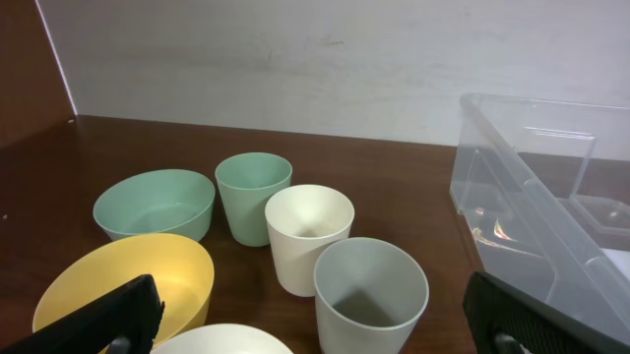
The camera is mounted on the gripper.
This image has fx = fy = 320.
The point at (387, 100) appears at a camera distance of 22.9 in.
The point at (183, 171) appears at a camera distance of 15.4 in.
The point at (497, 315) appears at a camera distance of 3.1 in.
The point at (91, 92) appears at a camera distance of 25.1 in.
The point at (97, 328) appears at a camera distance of 2.7 in.
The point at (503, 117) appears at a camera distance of 17.1 in.
